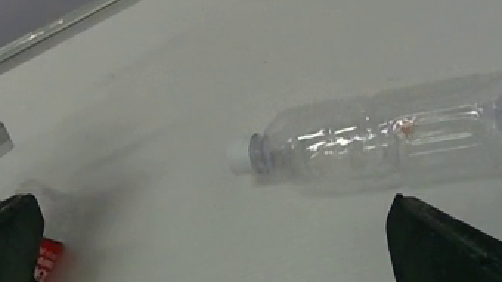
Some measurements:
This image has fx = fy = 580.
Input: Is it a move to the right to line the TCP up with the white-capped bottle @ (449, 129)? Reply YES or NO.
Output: YES
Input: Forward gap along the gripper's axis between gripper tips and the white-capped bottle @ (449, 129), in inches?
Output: 8.0
